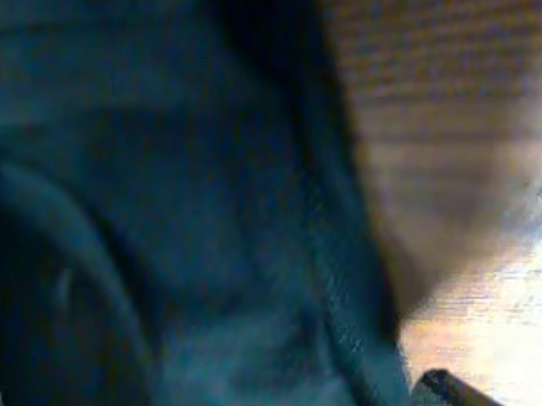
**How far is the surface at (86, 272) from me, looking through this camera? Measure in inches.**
5.0

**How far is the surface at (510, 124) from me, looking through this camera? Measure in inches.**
3.4

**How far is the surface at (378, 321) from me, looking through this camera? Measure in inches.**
4.4

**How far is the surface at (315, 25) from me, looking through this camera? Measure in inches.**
3.4

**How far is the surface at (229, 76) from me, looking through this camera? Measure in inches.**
3.7

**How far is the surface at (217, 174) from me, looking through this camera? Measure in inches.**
4.1

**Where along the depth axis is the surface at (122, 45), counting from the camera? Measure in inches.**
3.7

